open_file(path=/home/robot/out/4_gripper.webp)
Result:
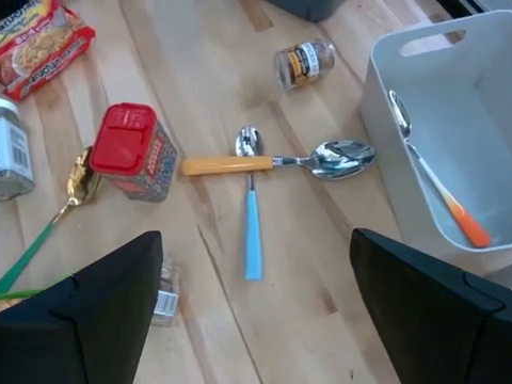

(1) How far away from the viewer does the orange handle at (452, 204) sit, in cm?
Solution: It's 33.2 cm away.
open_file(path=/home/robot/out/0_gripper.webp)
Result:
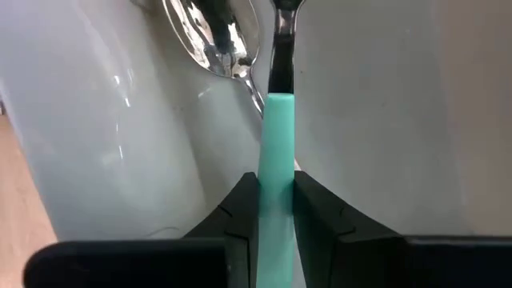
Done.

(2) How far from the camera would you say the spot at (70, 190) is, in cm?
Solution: The spot at (70, 190) sits about 13.1 cm away.
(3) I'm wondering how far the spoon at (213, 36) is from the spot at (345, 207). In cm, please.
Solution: approx 8.8 cm
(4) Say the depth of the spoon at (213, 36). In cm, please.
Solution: The depth is 11.4 cm.
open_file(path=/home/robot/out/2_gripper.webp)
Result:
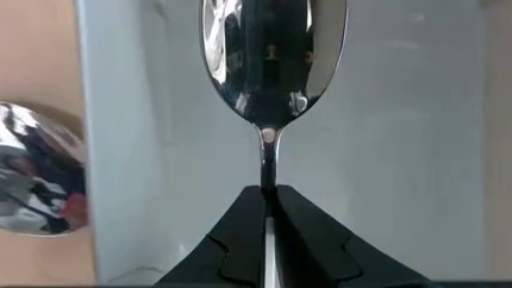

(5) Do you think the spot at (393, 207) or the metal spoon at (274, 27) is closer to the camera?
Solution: Looks like the metal spoon at (274, 27).
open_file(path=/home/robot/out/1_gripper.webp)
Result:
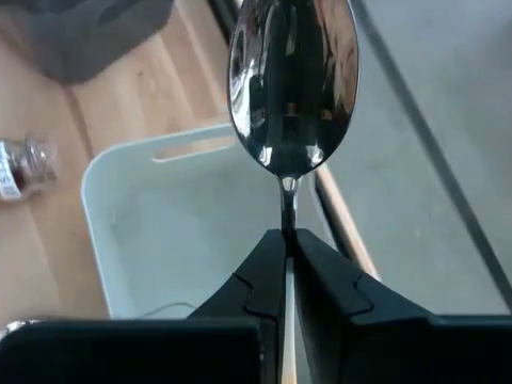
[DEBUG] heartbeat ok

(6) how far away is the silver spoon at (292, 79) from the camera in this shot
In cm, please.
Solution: That's 9.4 cm.
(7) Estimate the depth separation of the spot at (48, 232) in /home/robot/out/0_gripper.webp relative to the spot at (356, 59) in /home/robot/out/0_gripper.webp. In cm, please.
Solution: The spot at (48, 232) in /home/robot/out/0_gripper.webp sits 2.4 cm further back.
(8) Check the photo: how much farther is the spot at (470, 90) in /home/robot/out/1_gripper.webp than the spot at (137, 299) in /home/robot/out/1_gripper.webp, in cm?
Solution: About 142.2 cm.
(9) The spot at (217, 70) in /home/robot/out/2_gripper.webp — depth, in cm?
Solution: About 9.8 cm from the camera.
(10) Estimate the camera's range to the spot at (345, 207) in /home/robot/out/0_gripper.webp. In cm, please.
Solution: About 7.4 cm.
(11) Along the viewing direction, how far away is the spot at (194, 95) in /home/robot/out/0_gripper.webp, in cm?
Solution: It's 12.3 cm away.
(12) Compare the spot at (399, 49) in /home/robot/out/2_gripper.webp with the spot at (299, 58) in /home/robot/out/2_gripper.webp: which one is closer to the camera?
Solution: The spot at (299, 58) in /home/robot/out/2_gripper.webp, I think.
